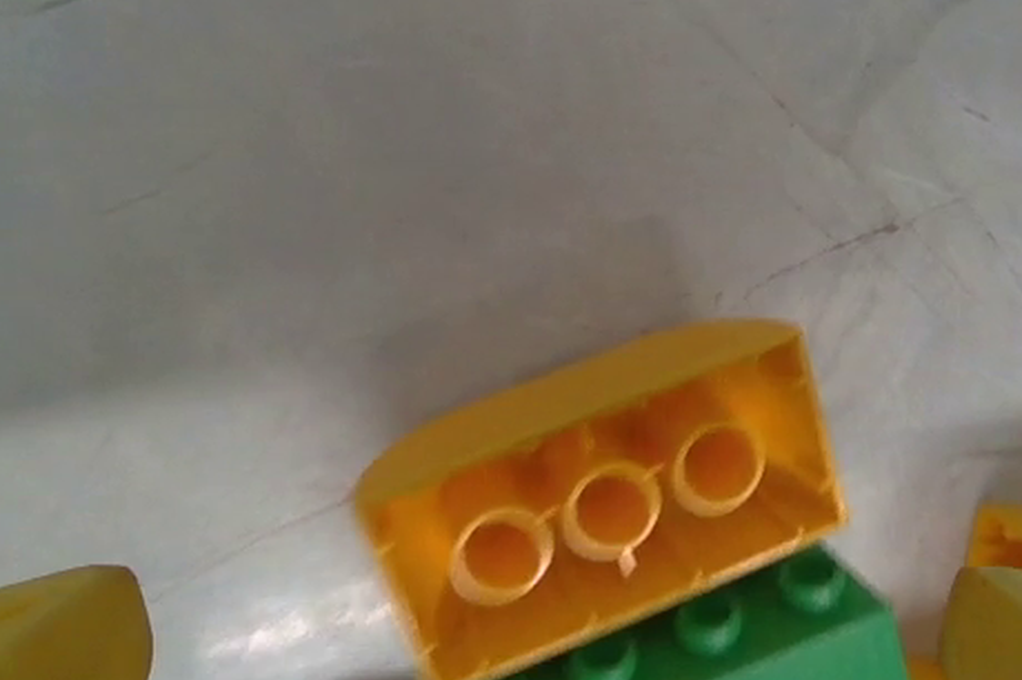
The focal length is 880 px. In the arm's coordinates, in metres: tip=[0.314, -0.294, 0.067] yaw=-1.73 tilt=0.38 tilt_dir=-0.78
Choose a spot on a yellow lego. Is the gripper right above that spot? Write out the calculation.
Yellow lego: pixel (567, 505)
Going straight down, the gripper lands at: (500, 520)
Error right in the image ~ 0.009 m
Error up in the image ~ 0.001 m
Image right, in the arm's axes = (cos(yaw), sin(yaw)) = (cos(-1.73), sin(-1.73)) = (-0.159, -0.987)
Image up, in the arm's axes = (-sin(yaw), cos(yaw)) = (0.987, -0.159)
Move = error right * image right + error up * image up = 0.009 * (-0.159, -0.987) + 0.001 * (0.987, -0.159) = (0.000, -0.009) m
New position = tip + move = (0.314, -0.294) + (0.000, -0.009) = (0.314, -0.303) m
Length of the move = sqrt(0.000**2 + (-0.009)**2) = 0.009 m
Lined up (within 0.02 m)? 0.009 < 0.02, so yes
